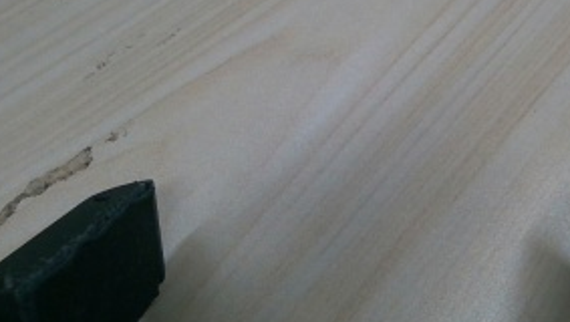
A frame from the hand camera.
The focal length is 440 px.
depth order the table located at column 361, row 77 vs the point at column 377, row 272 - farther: the table located at column 361, row 77
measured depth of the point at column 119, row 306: 76 millimetres
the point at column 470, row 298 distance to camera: 92 millimetres
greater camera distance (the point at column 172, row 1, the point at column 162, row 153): the point at column 172, row 1
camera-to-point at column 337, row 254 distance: 99 millimetres
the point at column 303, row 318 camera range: 94 millimetres
